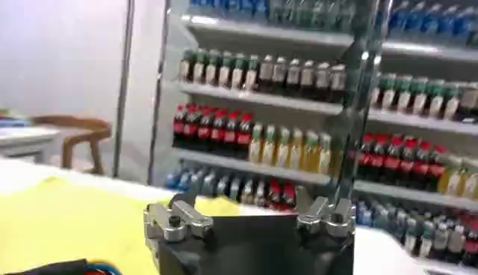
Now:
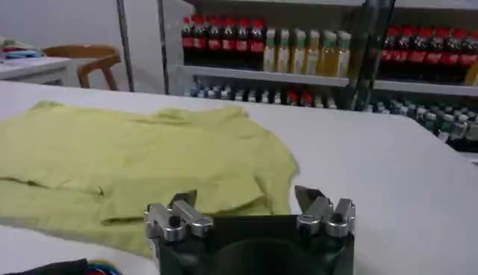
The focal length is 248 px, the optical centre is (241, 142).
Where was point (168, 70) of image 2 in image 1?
[155, 151]
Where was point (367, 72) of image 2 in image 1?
[347, 172]
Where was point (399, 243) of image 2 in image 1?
out of view
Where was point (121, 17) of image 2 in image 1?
[122, 97]
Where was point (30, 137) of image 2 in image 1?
out of view
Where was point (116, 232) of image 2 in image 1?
out of view
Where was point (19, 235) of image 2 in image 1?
out of view
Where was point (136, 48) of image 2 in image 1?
[129, 125]
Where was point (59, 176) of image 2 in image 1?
out of view
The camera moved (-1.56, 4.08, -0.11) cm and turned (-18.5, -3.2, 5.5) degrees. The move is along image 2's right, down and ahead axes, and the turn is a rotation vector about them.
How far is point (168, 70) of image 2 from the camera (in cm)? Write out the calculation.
Same point in image 1: (155, 151)
Lens distortion: small
Corrected for the turn = (155, 151) rotated by (18.5, 3.2, -5.5) degrees = (165, 78)
Shift in y = 78 − 70 = 8 px, too small to triangulate
Depth ≈ 123.7 cm
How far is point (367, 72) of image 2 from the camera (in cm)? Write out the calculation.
Same point in image 1: (347, 172)
Lens distortion: small
Corrected for the turn = (347, 172) rotated by (18.5, 3.2, -5.5) degrees = (365, 79)
Shift in y = 79 − 72 = 7 px, too small to triangulate
Depth ≈ 110.2 cm
